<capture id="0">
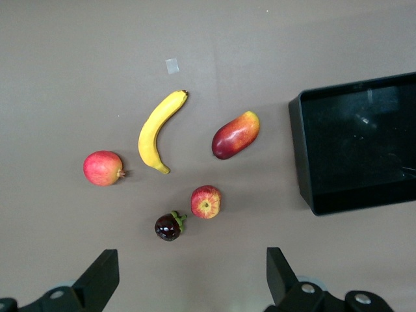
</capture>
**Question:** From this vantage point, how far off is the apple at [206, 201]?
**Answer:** Roughly 0.533 m.

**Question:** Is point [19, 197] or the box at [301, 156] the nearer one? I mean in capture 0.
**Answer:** The box at [301, 156].

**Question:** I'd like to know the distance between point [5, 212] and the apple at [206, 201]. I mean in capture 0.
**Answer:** Roughly 0.504 m.

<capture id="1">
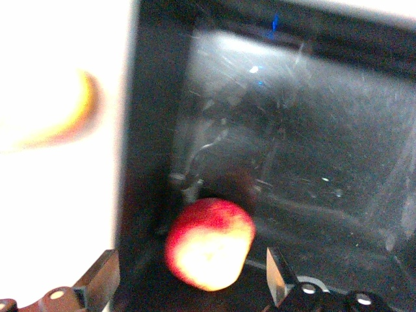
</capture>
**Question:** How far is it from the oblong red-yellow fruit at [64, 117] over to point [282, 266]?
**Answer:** Roughly 0.193 m.

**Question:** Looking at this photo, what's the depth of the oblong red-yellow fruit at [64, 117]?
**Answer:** Roughly 0.202 m.

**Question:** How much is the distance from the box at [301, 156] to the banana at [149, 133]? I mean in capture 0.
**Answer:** Roughly 0.317 m.

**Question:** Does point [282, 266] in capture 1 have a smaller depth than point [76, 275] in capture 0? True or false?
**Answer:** True.

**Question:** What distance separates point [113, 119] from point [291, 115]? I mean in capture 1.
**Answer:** Roughly 0.164 m.

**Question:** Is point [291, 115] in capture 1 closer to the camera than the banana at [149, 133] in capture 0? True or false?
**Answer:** True.

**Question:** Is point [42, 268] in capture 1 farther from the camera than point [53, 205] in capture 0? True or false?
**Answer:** False.

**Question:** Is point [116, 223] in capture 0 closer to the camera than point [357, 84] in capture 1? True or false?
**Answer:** False.

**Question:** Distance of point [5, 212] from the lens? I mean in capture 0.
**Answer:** Roughly 0.613 m.

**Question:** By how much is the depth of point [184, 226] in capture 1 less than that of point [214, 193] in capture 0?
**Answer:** 0.331 m.

